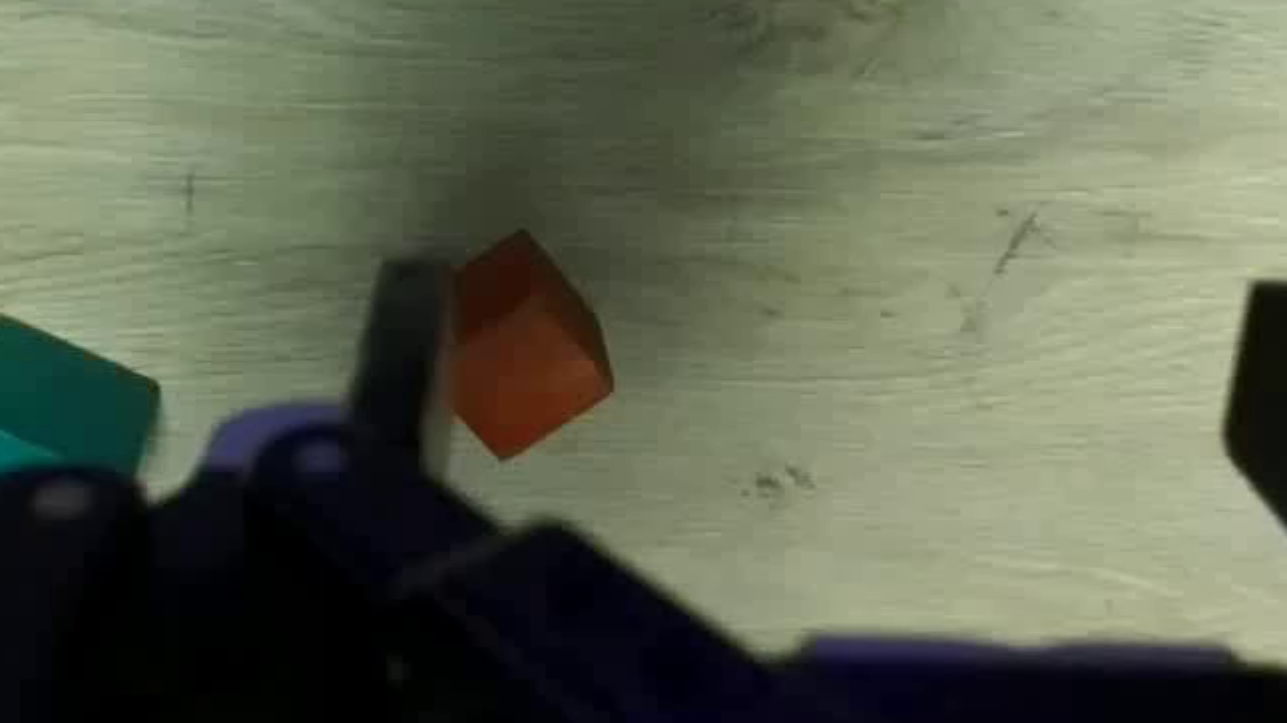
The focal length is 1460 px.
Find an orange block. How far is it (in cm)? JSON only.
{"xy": [530, 367], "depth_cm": 39.6}
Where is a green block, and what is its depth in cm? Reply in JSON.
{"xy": [24, 427], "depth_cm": 39.0}
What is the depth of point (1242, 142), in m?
0.430
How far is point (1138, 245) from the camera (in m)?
0.441
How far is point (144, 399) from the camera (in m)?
0.421
